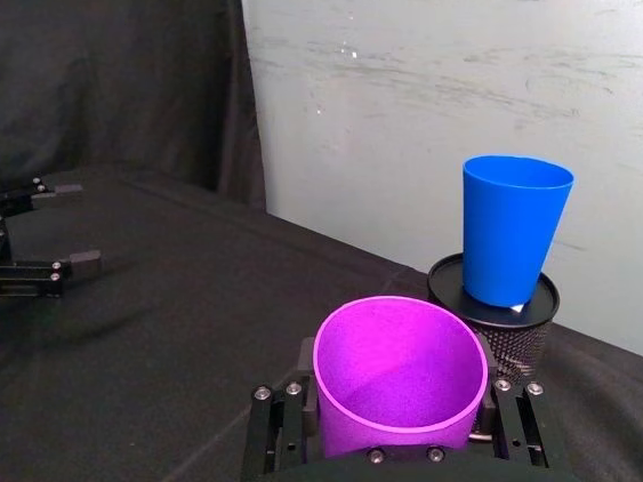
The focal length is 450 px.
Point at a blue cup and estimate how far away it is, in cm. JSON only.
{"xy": [515, 195], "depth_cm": 24.1}
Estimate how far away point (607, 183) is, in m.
0.601
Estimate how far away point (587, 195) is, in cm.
62.3
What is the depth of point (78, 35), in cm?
69.4
